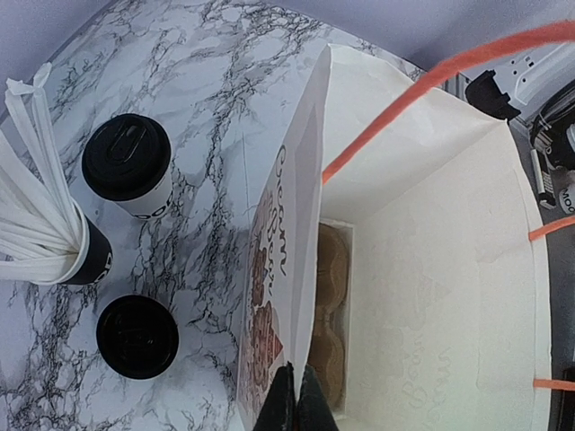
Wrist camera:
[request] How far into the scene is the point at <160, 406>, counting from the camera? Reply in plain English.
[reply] 28.0 cm from the camera.
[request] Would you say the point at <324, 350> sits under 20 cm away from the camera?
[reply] No.
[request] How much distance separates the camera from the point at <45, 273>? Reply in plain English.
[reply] It's about 20.9 cm away.
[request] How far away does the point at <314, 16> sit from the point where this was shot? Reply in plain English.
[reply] Depth: 55.3 cm.
